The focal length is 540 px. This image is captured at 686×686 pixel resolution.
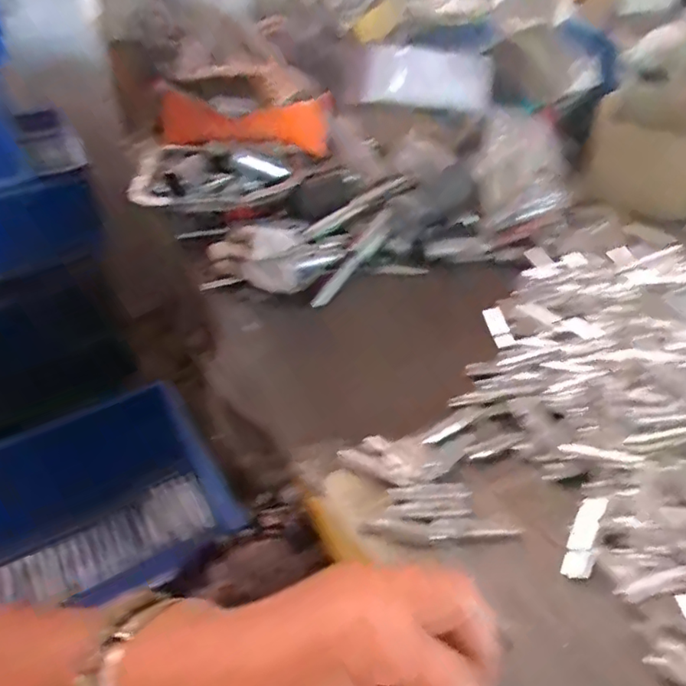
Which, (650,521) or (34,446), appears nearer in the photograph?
(650,521)

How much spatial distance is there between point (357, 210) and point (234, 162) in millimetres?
148

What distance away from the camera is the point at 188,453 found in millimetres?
870

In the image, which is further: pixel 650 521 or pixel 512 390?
pixel 512 390

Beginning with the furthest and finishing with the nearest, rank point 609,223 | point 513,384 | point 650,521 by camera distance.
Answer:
point 609,223
point 513,384
point 650,521

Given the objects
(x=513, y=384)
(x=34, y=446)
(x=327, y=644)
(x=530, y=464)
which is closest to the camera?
(x=327, y=644)

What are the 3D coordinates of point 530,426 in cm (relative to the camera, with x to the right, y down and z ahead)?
(13.7, 6.1, 39.9)

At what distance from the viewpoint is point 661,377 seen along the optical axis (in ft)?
1.208

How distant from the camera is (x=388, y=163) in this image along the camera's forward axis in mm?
677

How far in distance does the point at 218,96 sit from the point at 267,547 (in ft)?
1.492

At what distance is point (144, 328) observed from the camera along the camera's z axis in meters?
0.762

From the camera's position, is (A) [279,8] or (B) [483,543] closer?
(B) [483,543]

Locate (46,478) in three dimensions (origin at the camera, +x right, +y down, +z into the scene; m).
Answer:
(-0.413, 0.188, 0.756)

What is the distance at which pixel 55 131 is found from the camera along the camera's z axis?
0.796 m

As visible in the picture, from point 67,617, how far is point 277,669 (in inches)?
4.59

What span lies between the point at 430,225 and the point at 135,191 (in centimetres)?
32.3

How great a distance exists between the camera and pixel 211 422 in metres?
0.841

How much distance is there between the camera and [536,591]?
1.057 feet

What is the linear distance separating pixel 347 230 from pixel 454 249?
0.118m

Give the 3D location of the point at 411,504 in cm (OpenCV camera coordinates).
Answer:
(4.4, 10.4, 35.2)

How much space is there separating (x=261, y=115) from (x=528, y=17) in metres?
0.350

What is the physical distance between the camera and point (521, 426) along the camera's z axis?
401mm

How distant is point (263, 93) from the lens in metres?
0.600
